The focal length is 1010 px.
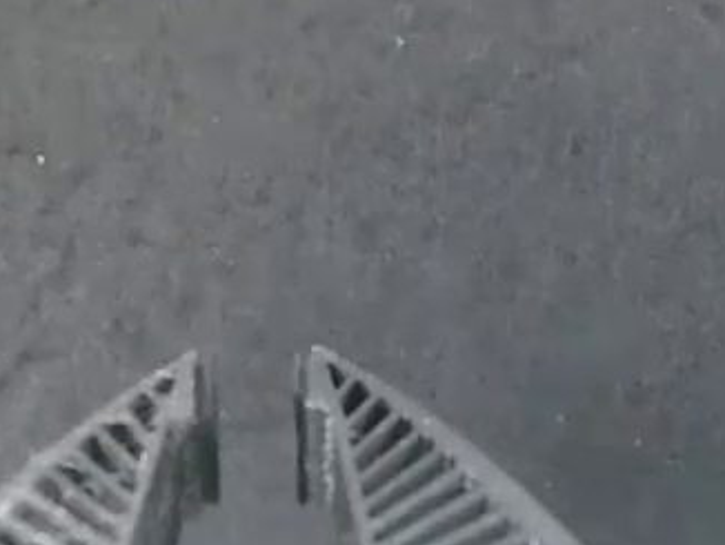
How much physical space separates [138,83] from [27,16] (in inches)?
1.65

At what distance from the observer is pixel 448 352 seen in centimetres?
21.3

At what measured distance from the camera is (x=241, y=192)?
0.773ft

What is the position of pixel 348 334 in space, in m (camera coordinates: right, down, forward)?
(-0.003, 0.013, 0.216)

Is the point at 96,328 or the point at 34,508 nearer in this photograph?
the point at 34,508

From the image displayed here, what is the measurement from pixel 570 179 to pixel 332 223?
0.055m

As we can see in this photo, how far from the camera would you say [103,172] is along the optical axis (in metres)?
0.241

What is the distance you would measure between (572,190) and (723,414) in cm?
5.8

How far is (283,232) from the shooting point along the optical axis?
9.04 inches

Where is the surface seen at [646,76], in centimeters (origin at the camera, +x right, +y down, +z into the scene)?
(6.8, -4.7, 24.5)

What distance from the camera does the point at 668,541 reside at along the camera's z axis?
0.636ft

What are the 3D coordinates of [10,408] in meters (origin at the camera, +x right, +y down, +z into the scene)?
(-0.075, 0.029, 0.212)

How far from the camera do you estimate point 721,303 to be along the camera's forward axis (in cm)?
21.6

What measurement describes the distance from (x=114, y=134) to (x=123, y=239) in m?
0.031

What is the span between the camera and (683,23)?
0.253 m

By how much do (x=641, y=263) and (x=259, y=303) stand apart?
83 mm

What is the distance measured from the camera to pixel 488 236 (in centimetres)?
22.6

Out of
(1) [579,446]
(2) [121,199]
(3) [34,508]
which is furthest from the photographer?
(2) [121,199]

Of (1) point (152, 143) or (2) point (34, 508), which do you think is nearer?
(2) point (34, 508)

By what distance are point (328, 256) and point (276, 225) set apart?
0.049 ft

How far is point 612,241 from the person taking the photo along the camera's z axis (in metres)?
0.225

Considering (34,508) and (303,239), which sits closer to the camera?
(34,508)

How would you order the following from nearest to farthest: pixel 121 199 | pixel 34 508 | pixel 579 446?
pixel 34 508 < pixel 579 446 < pixel 121 199
